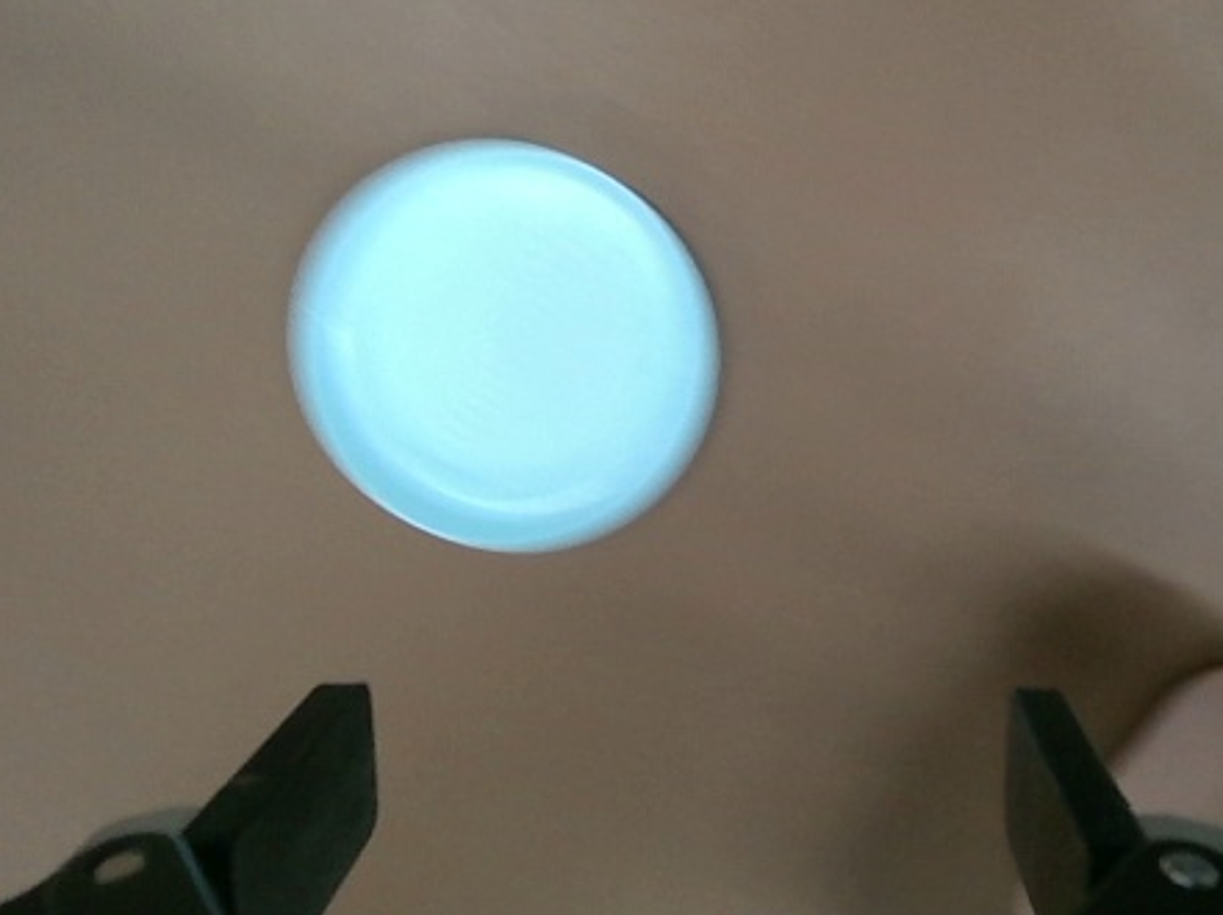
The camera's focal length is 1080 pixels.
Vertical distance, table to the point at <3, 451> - 0 millimeters
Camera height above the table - 505 millimeters
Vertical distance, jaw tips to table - 351 millimeters
